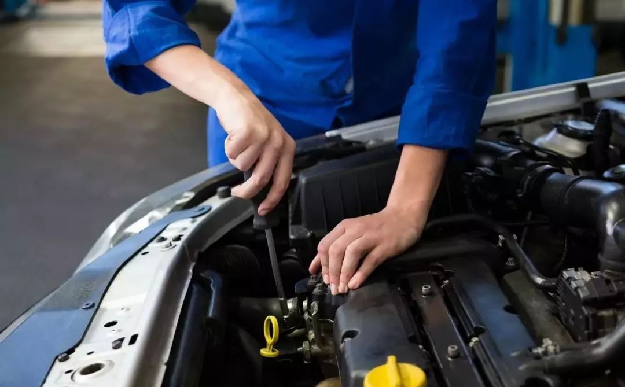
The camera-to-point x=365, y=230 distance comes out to 1.39 m.
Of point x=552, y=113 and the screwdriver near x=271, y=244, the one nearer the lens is the screwdriver near x=271, y=244.
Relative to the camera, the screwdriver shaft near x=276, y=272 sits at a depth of 1.52 m.
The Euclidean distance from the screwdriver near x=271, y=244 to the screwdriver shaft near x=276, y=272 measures 0.05 m.
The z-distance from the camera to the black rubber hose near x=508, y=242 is 1.41 m.
